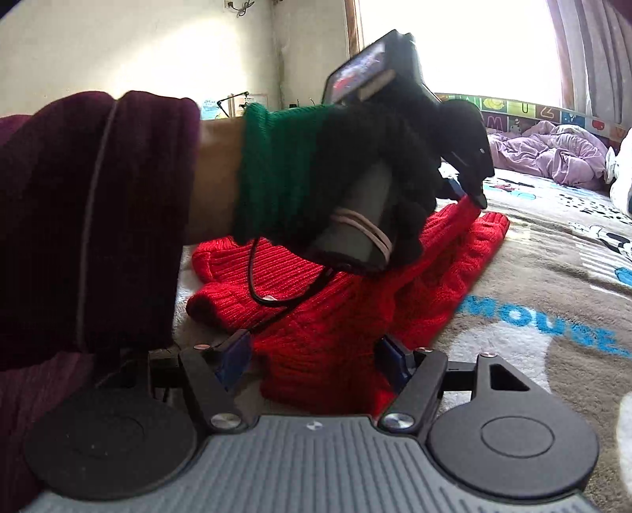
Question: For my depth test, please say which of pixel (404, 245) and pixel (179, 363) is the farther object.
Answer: pixel (404, 245)

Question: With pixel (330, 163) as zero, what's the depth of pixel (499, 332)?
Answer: 4.2 cm

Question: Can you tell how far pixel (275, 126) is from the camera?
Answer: 13.2 cm

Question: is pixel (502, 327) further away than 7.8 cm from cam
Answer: yep

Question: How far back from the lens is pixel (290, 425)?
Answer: 5.6 cm

